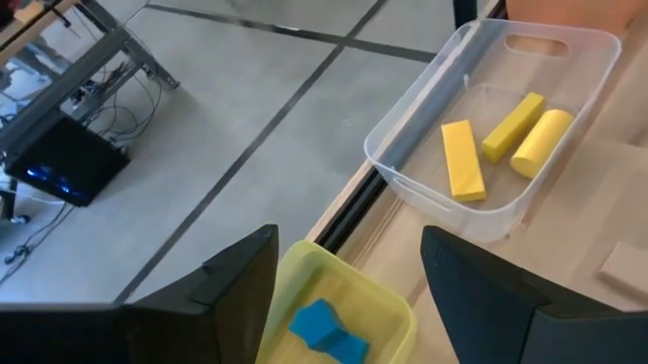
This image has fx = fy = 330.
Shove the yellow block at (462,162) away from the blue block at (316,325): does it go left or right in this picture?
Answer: right
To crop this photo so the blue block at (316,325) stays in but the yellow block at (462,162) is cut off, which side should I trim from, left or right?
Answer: right
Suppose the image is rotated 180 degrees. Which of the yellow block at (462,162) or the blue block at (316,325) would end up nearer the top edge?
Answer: the blue block
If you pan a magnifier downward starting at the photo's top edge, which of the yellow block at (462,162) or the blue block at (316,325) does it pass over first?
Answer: the yellow block
